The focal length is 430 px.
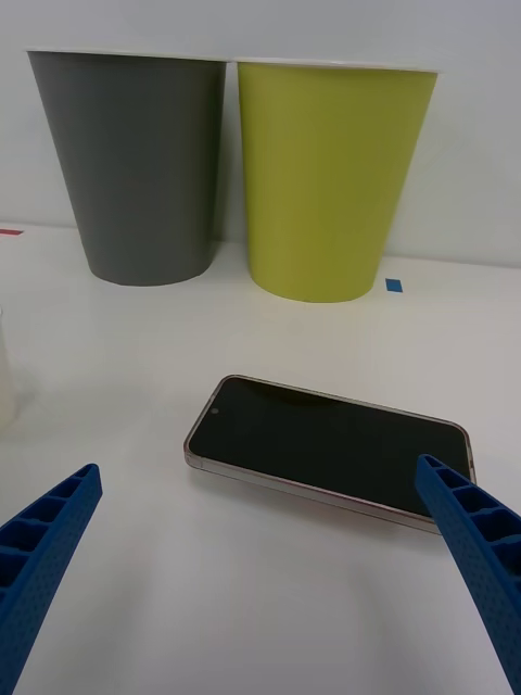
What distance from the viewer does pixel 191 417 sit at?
12.57 inches

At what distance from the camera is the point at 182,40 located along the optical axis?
0.505 metres

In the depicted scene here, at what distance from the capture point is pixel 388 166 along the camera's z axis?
406 millimetres

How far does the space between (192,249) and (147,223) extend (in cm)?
6.8

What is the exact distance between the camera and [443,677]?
188 millimetres

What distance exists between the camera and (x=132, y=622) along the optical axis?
0.656ft

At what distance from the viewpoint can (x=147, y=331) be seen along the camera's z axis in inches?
16.42

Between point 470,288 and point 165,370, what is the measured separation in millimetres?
402

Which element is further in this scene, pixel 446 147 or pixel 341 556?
pixel 446 147

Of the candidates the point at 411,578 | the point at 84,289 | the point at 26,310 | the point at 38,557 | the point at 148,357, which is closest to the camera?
the point at 38,557

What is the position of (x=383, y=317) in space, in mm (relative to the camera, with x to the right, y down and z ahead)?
(136, -34, 463)

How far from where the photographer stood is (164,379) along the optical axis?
0.355 meters

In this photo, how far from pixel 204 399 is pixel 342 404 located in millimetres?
113

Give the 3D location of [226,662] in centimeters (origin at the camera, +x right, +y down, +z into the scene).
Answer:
(-1.5, 14.0, 18.8)

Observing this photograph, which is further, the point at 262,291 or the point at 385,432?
the point at 262,291

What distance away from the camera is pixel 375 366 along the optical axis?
38.5cm

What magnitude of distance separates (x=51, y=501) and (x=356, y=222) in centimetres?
38.7

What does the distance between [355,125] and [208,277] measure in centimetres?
24.2

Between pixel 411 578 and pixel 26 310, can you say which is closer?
pixel 411 578

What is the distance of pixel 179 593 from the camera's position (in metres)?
0.212

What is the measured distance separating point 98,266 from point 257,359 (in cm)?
24.7

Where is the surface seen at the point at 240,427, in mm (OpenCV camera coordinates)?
(-11, 48, 259)

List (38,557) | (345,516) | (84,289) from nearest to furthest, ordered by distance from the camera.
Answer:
1. (38,557)
2. (345,516)
3. (84,289)
